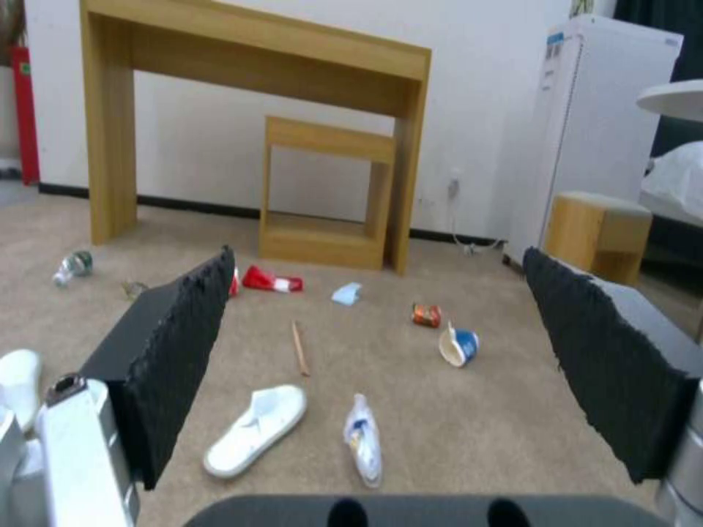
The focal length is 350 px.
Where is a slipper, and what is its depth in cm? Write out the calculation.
Pixel: (277, 408)
Edge pixels: (220, 477), (292, 386)
Size in pixels = √((292 − 220)² + (477 − 386)²) = 116 px
True size ≈ 22.8 cm
Distance = focal length × true size ÷ size in pixels = 350 × 22.8 ÷ 116 = 68.8 cm
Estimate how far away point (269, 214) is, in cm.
182.4
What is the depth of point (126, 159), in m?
1.626
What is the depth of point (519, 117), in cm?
223.4
